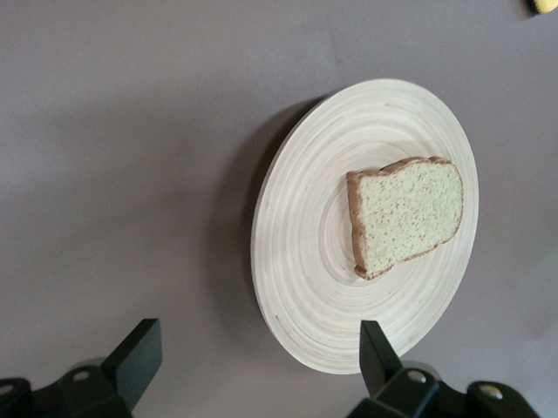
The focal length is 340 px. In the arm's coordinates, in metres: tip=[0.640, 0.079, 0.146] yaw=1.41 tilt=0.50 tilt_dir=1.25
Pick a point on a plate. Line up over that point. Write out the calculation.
Plate: pixel (375, 124)
Spot straight below the gripper: (189, 261)
Offset right in the picture ≈ 0.183 m
Offset up in the picture ≈ 0.118 m
Picture right, in the arm's axes = (cos(yaw), sin(yaw)) = (cos(1.41), sin(1.41)) = (0.160, 0.987)
Picture up, in the arm's axes = (-sin(yaw), cos(yaw)) = (-0.987, 0.160)
Move = offset right × picture right + offset up × picture up = 0.183 × (0.160, 0.987) + 0.118 × (-0.987, 0.160) = (-0.087, 0.200) m
Goal = tip + move = (0.640, 0.079) + (-0.087, 0.200) = (0.553, 0.279) m
Length of the move = √((-0.087)² + 0.200²) = 0.218 m
Lined up before moving (within 0.02 m)? 0.218 ≥ 0.02, so no
